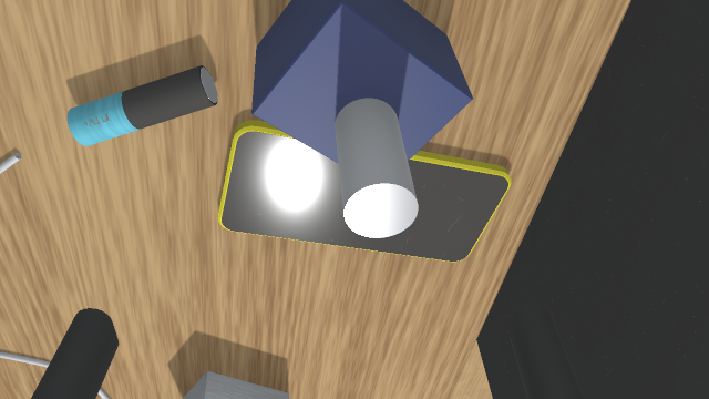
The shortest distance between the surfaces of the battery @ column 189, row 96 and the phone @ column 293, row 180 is 0.8 inches.
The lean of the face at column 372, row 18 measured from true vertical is 1 deg.
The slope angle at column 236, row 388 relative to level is 90 deg.
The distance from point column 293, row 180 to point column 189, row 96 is 2.8 inches.
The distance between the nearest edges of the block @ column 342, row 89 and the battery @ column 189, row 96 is 1.0 inches.
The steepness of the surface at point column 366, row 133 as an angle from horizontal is 90 deg.
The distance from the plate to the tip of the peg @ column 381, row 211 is 2.0 inches.
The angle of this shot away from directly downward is 42 deg.
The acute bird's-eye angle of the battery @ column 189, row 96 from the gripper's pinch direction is 16 deg.
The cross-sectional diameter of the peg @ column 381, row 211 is 1.0 inches.
